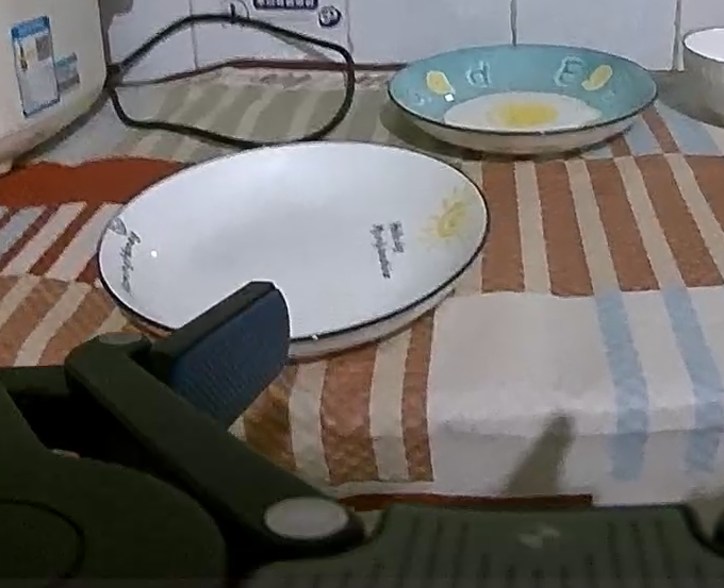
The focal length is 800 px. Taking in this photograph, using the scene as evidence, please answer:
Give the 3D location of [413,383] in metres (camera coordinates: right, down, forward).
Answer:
(0.021, 0.038, 0.335)

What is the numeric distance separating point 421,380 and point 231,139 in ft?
0.97

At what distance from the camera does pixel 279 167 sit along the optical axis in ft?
1.57

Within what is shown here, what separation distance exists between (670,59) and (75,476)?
0.70 meters

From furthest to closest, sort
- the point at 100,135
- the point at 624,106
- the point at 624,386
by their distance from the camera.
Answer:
the point at 100,135 → the point at 624,106 → the point at 624,386

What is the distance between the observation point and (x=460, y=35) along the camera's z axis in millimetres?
679

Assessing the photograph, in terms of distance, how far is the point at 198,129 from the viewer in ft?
1.89

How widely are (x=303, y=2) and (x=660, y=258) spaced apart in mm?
432

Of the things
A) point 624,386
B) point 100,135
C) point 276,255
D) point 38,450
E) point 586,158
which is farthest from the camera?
point 100,135

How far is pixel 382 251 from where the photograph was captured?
0.42 metres

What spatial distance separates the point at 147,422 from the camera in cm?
8.6

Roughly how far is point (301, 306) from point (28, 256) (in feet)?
0.60

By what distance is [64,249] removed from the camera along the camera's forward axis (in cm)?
45.4

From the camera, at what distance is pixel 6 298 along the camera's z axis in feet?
1.34

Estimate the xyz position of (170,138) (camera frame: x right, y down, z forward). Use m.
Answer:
(-0.147, -0.111, 0.585)

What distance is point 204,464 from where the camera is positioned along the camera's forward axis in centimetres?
7.9

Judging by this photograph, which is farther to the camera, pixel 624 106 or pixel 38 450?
pixel 624 106

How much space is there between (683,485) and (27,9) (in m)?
0.51

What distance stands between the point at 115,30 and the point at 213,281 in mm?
422

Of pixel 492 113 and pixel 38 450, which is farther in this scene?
pixel 492 113

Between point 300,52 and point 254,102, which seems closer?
point 254,102

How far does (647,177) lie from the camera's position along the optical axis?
47.7cm

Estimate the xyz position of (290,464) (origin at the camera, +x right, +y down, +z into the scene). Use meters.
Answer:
(-0.033, 0.075, 0.343)
